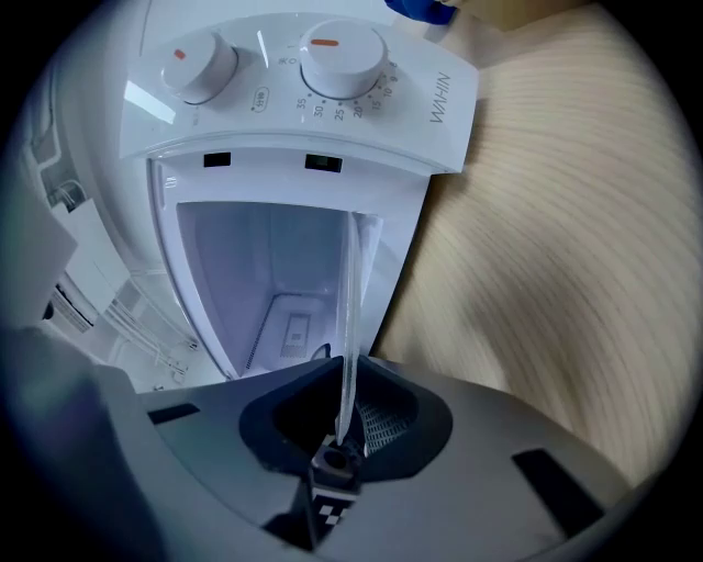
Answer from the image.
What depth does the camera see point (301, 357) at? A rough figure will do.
32 cm.
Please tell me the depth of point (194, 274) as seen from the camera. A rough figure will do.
13 cm.
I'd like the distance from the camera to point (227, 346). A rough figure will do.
20 cm.
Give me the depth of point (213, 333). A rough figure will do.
17 cm.
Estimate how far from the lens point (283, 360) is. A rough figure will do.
31 cm.
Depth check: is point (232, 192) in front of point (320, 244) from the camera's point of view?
Yes.
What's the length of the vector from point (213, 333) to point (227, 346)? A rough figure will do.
5 cm.
